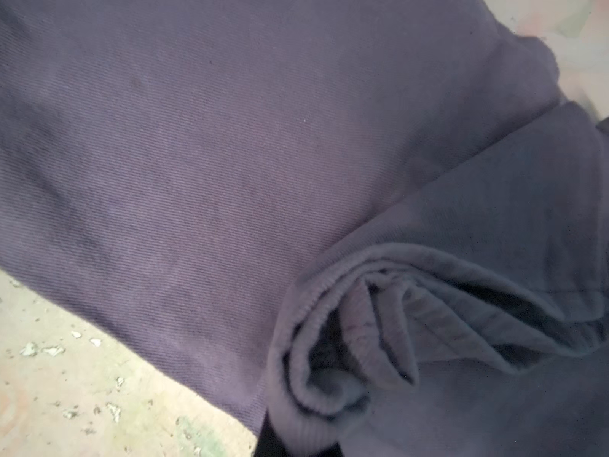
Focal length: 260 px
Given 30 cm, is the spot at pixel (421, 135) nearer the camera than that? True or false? True.
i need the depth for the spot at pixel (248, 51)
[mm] 125 mm.
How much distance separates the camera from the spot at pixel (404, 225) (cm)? 13.1 cm.
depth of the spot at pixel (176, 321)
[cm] 11.0 cm.
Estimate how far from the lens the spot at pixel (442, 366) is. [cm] 14.1 cm.
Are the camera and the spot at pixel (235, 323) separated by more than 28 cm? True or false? False.
